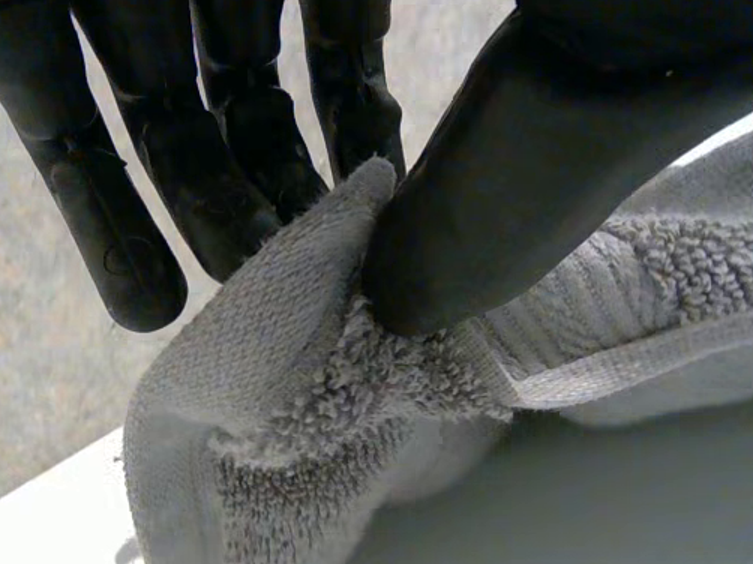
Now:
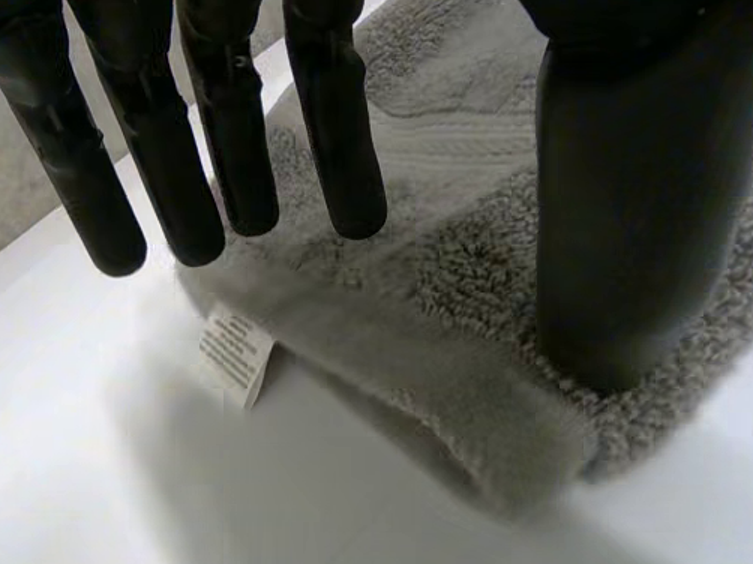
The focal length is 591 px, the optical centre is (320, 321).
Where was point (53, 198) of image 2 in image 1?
[102, 428]
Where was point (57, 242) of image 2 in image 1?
[105, 483]
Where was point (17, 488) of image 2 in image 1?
out of view
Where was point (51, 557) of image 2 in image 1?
out of view
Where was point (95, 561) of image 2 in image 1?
out of view
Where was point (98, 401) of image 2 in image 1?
out of view
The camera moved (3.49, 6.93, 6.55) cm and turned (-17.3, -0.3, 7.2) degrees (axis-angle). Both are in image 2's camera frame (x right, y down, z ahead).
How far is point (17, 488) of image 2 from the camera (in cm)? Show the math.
Match in image 1: out of view, so can't triangulate
Estimated depth ≈ 24.7 cm
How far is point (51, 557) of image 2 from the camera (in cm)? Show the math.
Match in image 1: out of view, so can't triangulate
Estimated depth ≈ 21.1 cm
